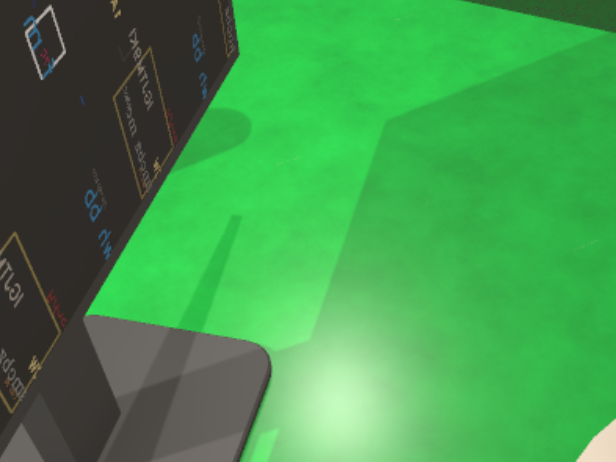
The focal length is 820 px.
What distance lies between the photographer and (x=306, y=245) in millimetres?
702

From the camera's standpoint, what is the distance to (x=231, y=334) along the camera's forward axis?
25.00 inches

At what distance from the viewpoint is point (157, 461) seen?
546mm

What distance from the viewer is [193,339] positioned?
621mm

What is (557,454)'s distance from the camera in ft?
1.77

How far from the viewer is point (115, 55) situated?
0.49 m

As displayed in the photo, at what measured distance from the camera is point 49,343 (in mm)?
454
